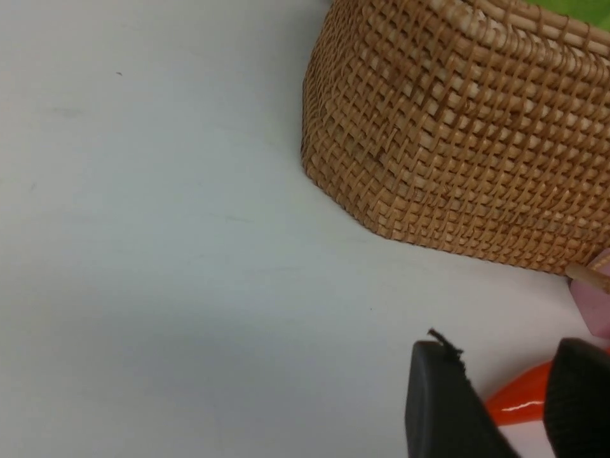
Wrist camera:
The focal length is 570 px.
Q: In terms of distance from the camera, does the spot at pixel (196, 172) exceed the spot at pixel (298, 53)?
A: No
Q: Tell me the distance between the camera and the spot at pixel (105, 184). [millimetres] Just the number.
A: 276
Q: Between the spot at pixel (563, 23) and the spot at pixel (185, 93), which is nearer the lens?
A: spot at pixel (563, 23)
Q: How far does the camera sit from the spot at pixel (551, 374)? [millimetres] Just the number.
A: 119
